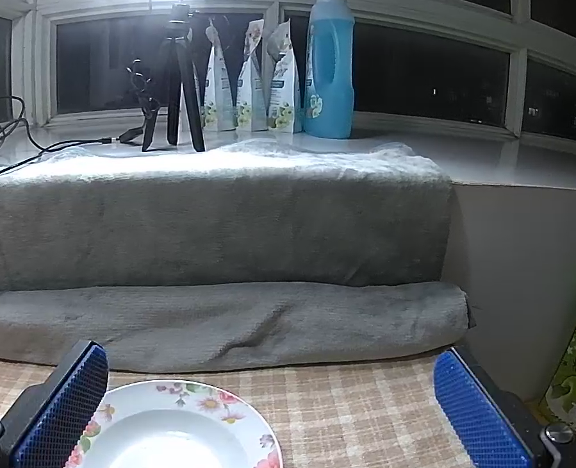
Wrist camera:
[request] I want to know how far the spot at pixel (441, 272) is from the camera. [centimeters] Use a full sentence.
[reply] In camera coordinates, the spot at pixel (441, 272) has a depth of 46.7cm.
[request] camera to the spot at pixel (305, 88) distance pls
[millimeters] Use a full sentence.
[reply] In this image, the depth of the spot at pixel (305, 88) is roughly 727mm.
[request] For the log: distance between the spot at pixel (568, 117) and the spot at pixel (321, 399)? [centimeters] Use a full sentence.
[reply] As the crow flies, the spot at pixel (568, 117) to the spot at pixel (321, 399) is 162.2cm.
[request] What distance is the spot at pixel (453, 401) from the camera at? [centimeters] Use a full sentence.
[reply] The spot at pixel (453, 401) is at a depth of 9.7cm.
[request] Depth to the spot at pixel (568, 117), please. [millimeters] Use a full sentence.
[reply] Along the camera's viewing axis, the spot at pixel (568, 117) is 1302mm out.
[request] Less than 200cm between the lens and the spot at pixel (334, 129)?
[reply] Yep
